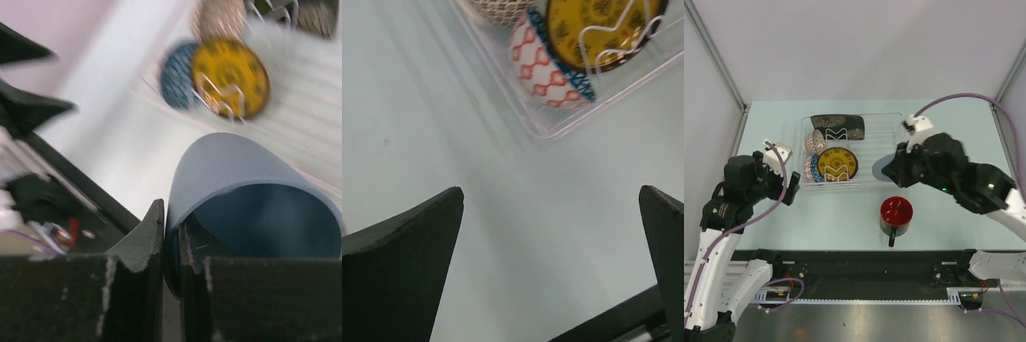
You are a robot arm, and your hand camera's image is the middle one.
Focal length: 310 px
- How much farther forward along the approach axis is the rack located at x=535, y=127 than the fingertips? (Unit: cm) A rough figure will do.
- 20 centimetres or so.
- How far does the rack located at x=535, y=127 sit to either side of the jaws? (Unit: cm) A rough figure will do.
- Estimate: 2 centimetres to the left.
